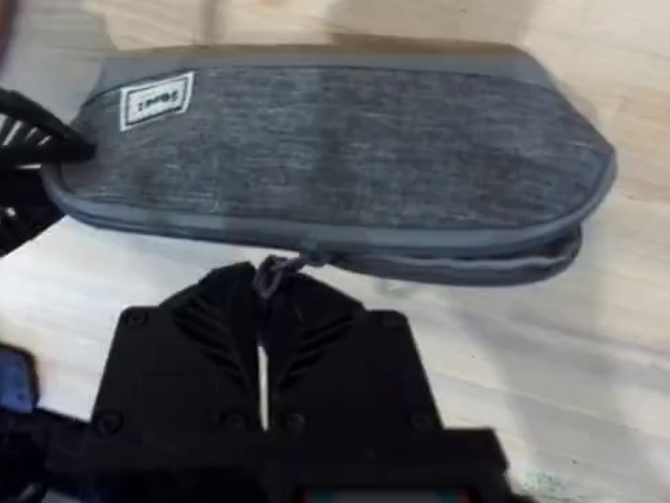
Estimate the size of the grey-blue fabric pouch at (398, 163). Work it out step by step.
Physical span ≈ 20.2 cm
Endpoints: (97, 154), (615, 171)
Span in the image = √((615 - 97)² + (171 - 154)²) = 518 px
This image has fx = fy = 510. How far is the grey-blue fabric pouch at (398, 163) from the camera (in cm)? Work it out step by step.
Depth = focal length × physical span / span in the image = 510 × 20.2 / 518 = 19.9 cm
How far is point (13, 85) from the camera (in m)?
0.282
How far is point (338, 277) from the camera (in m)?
0.307
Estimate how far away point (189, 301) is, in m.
0.157
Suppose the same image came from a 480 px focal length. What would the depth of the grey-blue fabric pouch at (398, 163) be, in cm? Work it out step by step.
Depth = focal length × physical span / span in the image = 480 × 20.2 / 518 = 18.7 cm
